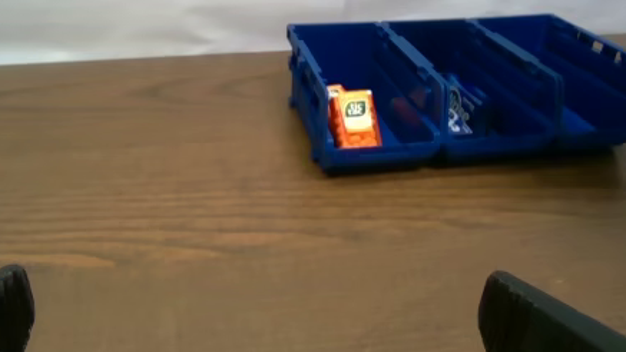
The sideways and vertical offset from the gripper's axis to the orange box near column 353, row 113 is 73 mm to the right and 95 mm down.
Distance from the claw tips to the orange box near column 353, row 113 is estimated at 321 mm.
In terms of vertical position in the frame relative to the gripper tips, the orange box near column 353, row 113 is further up.
